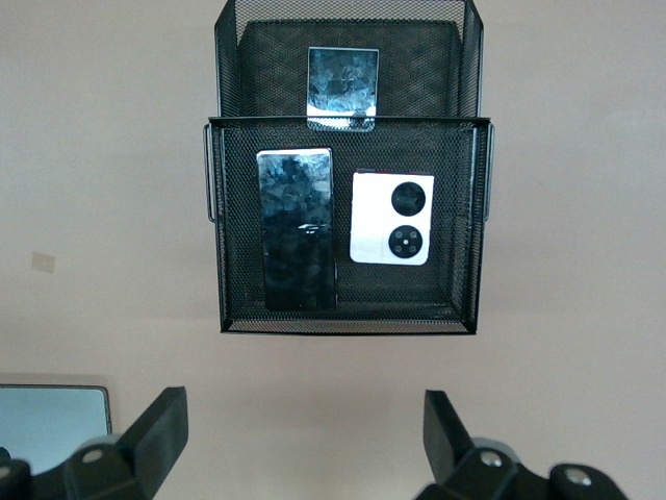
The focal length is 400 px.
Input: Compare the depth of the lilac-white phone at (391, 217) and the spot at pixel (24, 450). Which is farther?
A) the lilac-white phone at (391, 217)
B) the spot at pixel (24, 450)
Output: B)
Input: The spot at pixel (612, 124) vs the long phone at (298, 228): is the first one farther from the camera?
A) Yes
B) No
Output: A)
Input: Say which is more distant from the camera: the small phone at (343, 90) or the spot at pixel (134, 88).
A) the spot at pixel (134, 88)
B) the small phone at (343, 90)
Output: A)
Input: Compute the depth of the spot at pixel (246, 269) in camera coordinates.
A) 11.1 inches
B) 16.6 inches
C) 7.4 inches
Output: B)
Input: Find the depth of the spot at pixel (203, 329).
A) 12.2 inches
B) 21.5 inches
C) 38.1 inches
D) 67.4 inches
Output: B)
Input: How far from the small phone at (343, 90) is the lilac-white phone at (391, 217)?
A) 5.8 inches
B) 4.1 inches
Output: A)
